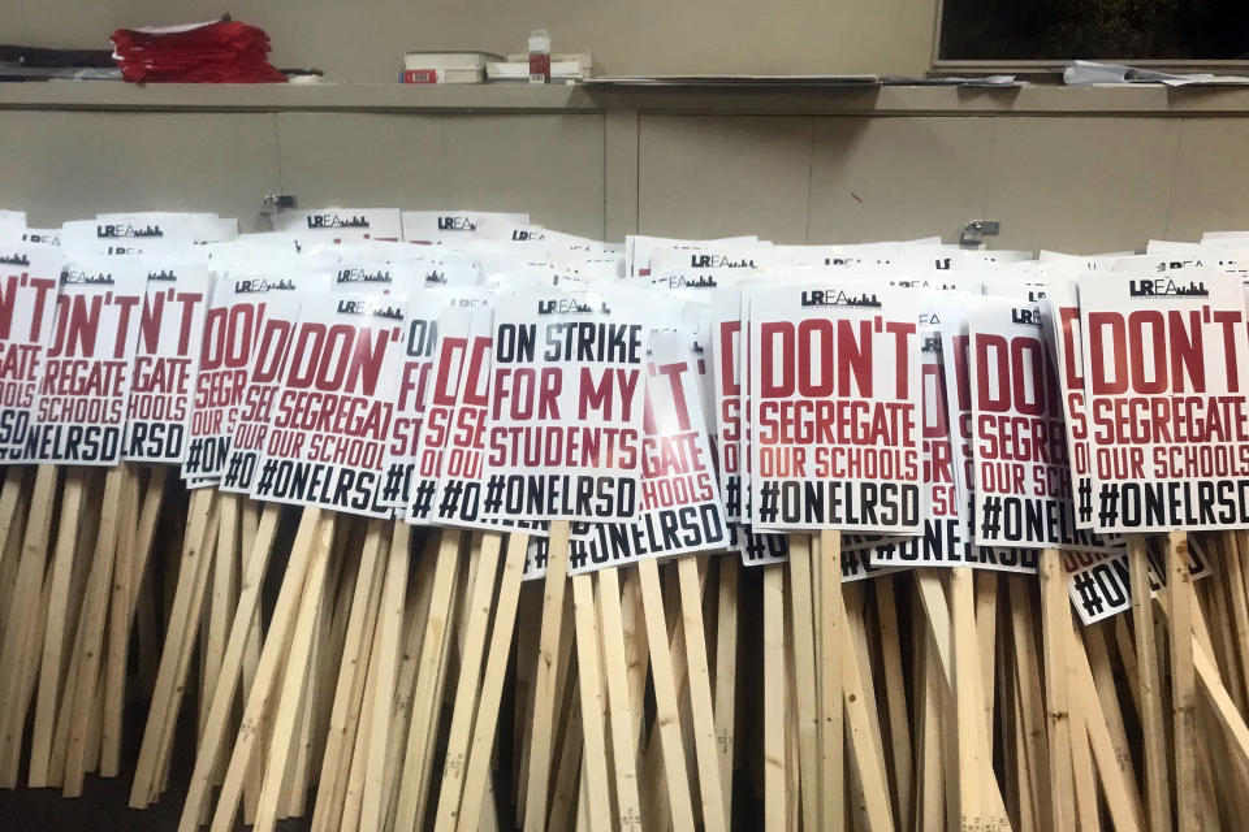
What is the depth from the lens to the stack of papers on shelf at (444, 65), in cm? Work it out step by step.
Edges: (403, 60), (501, 60)
Real size across the line of sight ≈ 28.6 cm
Apparent size = 501 − 403 = 98 px
Focal length ≈ 750 px
Depth = focal length × real size / apparent size = 750 × 28.6 / 98 = 218.9 cm
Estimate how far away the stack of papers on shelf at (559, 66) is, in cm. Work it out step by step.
Edges: (485, 67), (593, 67)
Real size across the line of sight ≈ 31.5 cm
Apparent size = 593 − 485 = 108 px
Depth = focal length × real size / apparent size = 750 × 31.5 / 108 = 218.8 cm
